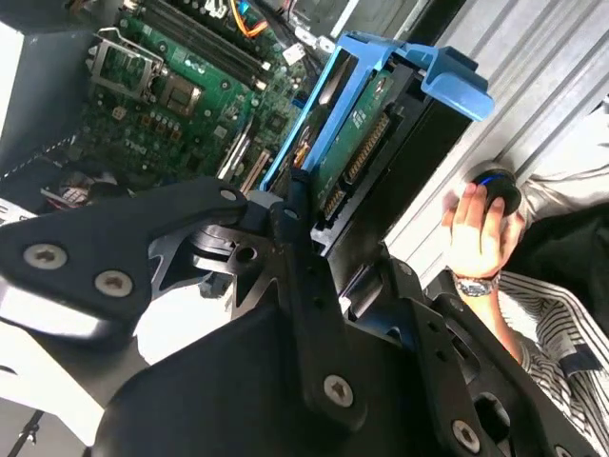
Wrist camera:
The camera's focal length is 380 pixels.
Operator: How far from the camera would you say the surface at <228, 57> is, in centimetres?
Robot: About 40.6cm.
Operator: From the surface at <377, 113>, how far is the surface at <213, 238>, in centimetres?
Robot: Close to 6.3cm.
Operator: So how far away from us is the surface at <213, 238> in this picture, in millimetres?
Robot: Around 107mm.
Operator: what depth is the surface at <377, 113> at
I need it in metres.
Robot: That's 0.119m.
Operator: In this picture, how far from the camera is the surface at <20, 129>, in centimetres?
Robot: Maybe 33.1cm.
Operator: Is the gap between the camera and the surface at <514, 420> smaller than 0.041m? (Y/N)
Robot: N
